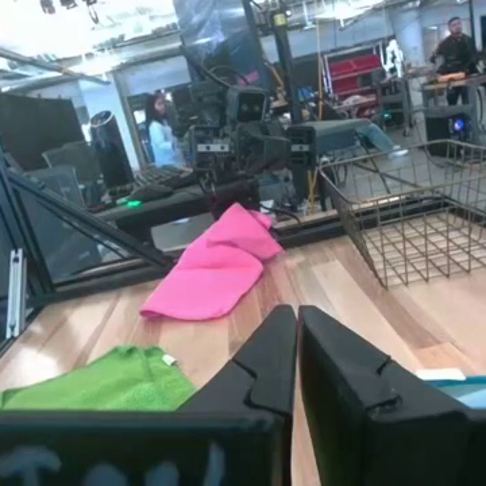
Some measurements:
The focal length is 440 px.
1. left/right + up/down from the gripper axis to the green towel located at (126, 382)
Shift 5.5 inches left and 9.2 inches down.
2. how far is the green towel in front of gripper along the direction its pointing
I'd say 10.8 inches.
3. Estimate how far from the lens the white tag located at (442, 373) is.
14.1 inches, roughly.
